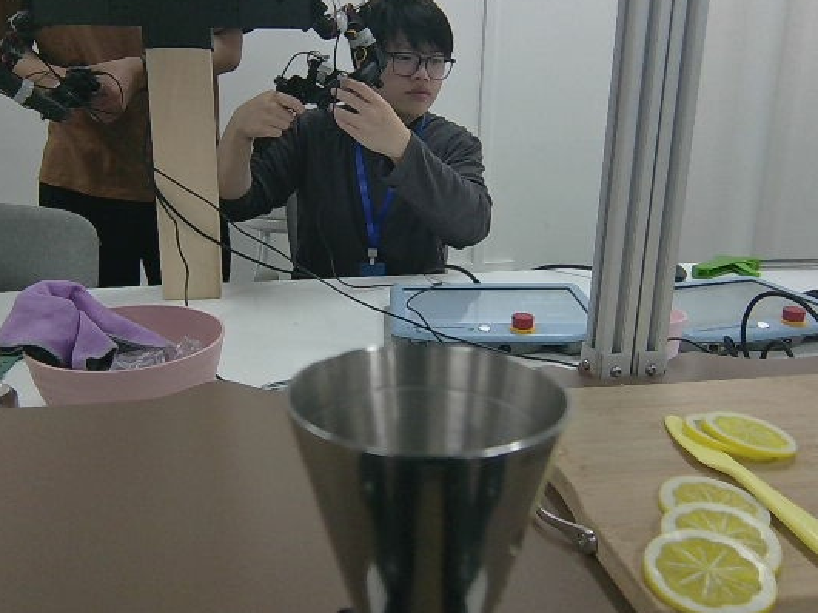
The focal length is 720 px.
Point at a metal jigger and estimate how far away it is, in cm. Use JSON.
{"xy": [425, 441], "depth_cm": 16.0}
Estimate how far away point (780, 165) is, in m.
2.359
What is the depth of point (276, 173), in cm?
146.1
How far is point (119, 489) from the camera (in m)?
0.452
